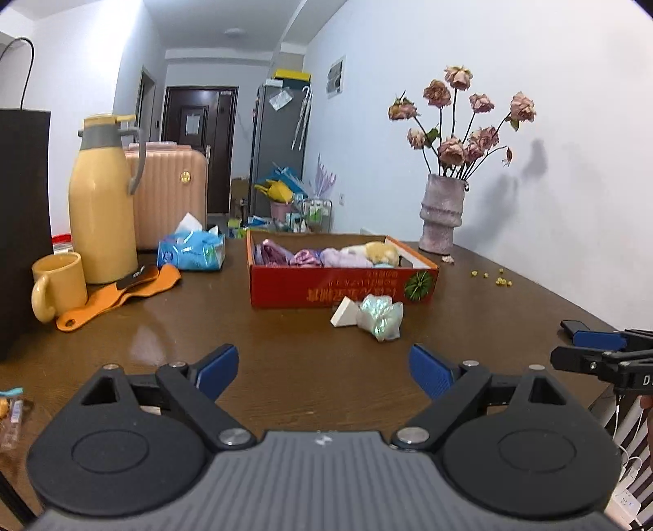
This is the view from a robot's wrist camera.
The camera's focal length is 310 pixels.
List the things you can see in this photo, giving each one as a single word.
gripper, table, box, vase, flowers, jug, mug, suitcase, tissues, door, fridge, wall
Which is further off, the point at pixel x=380, y=317 or the spot at pixel x=299, y=210? Format: JSON
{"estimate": "spot at pixel x=299, y=210"}
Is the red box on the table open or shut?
Open at the top
What's the distance to the point at pixel x=344, y=313 from the camera position (metres)? Roughly is fine. Format: JSON
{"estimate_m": 0.4}
Depth estimate for the spot at pixel x=165, y=314, please. (in metres) Roughly is fine. Format: JSON
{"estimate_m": 0.4}
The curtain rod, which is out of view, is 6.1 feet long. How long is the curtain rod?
6.1 feet
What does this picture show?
A black robot gripper faces a brown table holding a red box of soft items, a vase of dried flowers, a yellow jug and mug, and orange utensils, with a hallway and a door behind.
